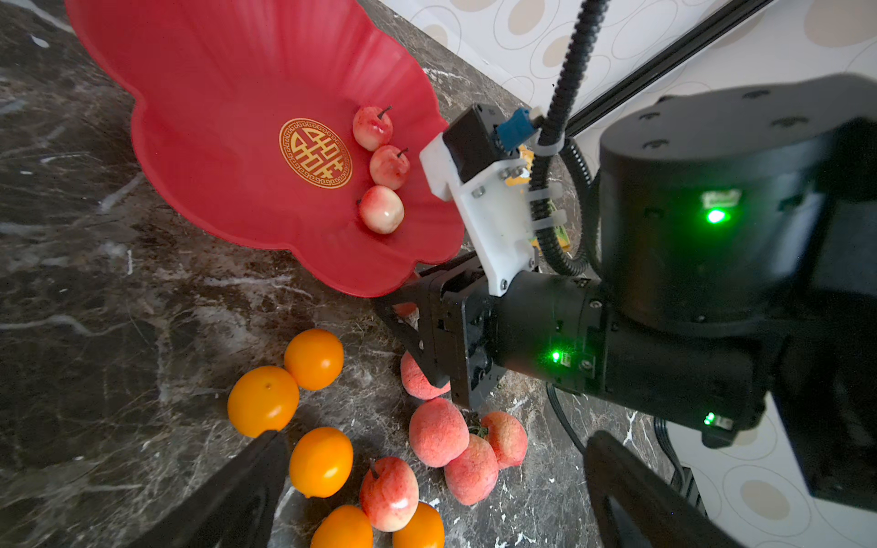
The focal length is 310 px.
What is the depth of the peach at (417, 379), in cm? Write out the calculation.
True size ≈ 3.3 cm
Edge pixels: (400, 366), (438, 396)
Apparent size = √((438 - 400)² + (396 - 366)²) = 48 px
Depth = focal length × true size / apparent size = 310 × 3.3 / 48 = 21.3 cm
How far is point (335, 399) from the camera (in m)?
0.203
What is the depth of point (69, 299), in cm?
14.0
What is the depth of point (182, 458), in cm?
14.8
